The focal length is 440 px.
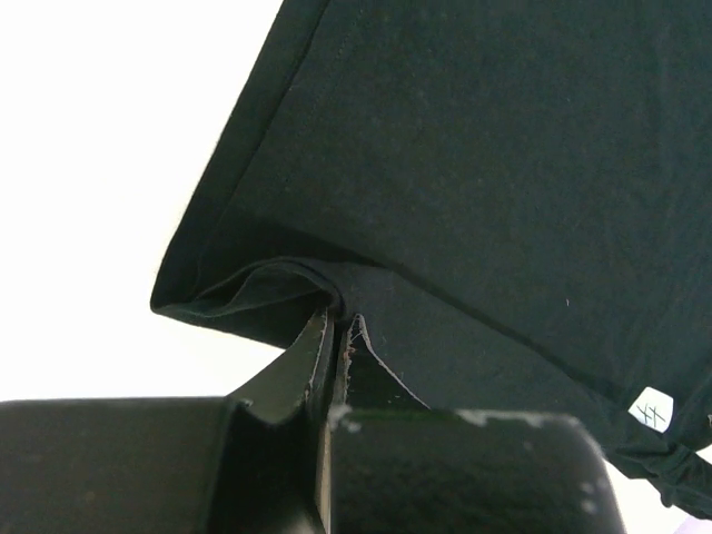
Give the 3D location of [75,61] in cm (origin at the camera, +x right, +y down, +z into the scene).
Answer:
(-9.5, -7.1, 14.7)

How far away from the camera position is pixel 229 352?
21.8cm

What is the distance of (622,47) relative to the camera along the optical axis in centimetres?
23.3

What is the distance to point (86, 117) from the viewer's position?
15.5 cm

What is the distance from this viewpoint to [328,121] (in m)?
0.19

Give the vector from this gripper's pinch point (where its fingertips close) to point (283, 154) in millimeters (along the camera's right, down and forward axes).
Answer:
(-25, -67, 36)

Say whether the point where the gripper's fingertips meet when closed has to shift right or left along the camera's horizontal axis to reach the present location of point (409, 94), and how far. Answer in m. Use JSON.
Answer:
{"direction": "right", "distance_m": 0.030}

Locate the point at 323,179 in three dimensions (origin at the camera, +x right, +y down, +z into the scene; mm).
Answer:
(-14, -41, 196)

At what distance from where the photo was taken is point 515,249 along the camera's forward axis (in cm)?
25.5

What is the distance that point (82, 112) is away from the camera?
0.504ft

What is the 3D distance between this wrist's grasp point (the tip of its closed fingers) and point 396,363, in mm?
104

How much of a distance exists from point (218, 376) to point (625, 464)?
38.8cm

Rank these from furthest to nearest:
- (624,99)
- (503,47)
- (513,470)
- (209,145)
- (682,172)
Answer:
(682,172) > (624,99) > (503,47) > (209,145) > (513,470)

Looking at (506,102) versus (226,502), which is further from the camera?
(506,102)

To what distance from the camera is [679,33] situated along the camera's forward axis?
0.24 metres

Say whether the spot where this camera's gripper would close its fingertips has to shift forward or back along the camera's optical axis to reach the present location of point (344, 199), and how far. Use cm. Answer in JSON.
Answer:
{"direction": "forward", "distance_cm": 5.3}

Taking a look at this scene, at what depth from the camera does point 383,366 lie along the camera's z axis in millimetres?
96

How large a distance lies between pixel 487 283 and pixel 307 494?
0.703 ft

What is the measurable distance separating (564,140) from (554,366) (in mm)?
170

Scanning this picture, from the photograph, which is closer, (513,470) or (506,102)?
(513,470)

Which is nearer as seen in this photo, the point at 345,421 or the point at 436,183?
the point at 345,421

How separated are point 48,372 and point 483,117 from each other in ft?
0.75

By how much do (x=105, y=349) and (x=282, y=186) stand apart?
108mm

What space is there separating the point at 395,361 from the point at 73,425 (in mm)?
218

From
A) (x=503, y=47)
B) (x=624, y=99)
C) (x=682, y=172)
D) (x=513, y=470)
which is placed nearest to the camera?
(x=513, y=470)

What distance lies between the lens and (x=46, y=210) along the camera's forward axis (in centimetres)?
16.2

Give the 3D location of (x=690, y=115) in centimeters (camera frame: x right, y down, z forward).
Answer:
(21.5, -10.0, 27.6)
